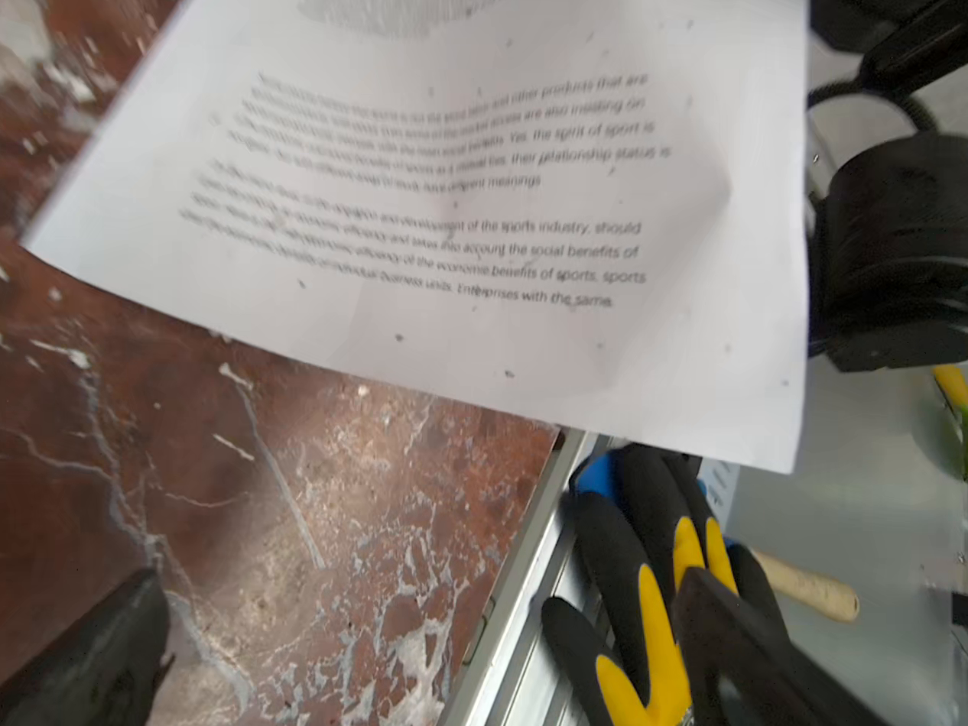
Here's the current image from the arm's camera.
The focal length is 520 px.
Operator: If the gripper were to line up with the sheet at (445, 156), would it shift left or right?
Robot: right
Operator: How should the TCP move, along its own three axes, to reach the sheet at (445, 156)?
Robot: Right 1.1 centimetres / up 5.0 centimetres / forward 12.1 centimetres
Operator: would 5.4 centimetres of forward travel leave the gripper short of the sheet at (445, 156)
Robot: Yes
